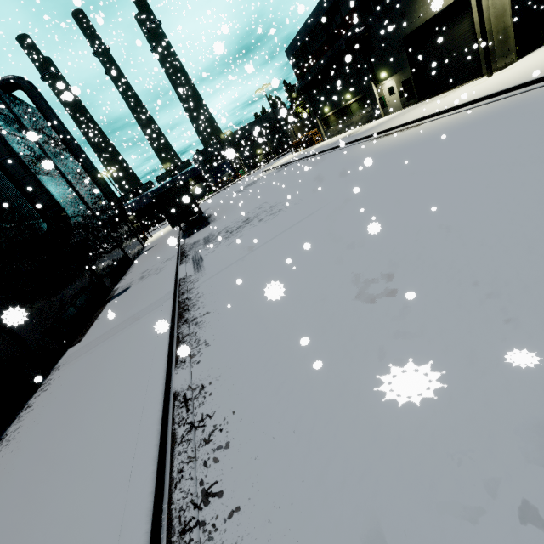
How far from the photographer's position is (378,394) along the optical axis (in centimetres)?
301

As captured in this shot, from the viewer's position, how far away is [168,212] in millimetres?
21172

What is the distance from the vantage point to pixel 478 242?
14.3 ft

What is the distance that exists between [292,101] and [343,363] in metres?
75.6

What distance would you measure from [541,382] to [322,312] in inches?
112

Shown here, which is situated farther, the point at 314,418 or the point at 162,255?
the point at 162,255

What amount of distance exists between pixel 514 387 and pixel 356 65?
30318mm

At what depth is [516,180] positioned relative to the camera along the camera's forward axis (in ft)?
17.6

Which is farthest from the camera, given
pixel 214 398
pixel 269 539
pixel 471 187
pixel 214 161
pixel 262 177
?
pixel 214 161

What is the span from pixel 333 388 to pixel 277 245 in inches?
249

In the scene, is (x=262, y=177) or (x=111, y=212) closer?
(x=111, y=212)

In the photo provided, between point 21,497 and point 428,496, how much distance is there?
5.61 metres

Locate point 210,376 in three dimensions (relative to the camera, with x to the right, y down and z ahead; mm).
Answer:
(-1086, 1850, 4793)

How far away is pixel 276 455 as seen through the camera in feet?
9.87

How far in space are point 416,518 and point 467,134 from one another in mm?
11280

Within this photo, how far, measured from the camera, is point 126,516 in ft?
9.58

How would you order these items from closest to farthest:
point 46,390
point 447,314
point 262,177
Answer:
1. point 447,314
2. point 46,390
3. point 262,177

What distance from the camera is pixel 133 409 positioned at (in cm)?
462

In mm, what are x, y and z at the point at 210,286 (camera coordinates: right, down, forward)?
(-2046, 466, 9031)

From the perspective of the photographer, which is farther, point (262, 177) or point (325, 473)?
point (262, 177)

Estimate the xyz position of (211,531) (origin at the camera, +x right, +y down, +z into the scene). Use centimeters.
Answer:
(-60, 255, 267)

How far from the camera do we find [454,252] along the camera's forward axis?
4.42m

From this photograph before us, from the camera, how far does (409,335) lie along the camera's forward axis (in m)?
3.50
